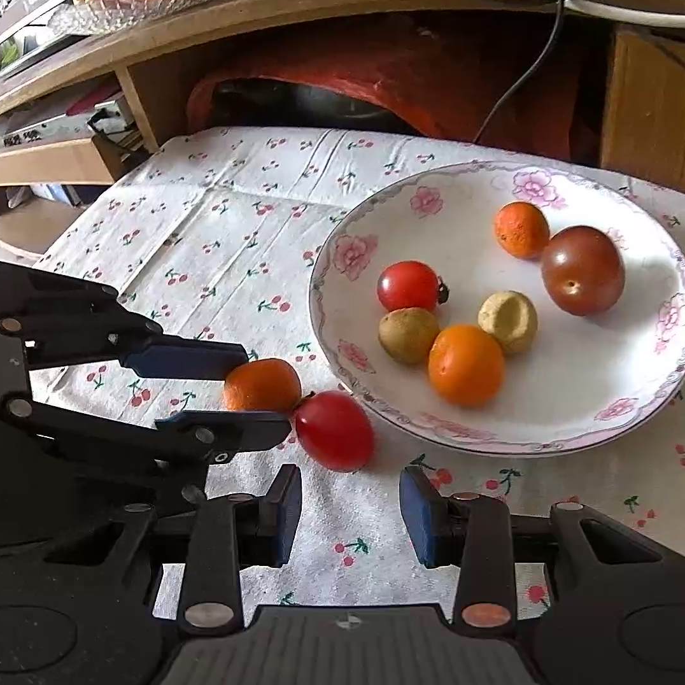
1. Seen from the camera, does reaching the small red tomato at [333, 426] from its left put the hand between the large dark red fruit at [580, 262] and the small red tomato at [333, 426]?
No.
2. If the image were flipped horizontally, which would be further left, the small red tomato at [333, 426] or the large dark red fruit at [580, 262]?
The large dark red fruit.
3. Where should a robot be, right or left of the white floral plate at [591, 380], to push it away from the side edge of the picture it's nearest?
Right.
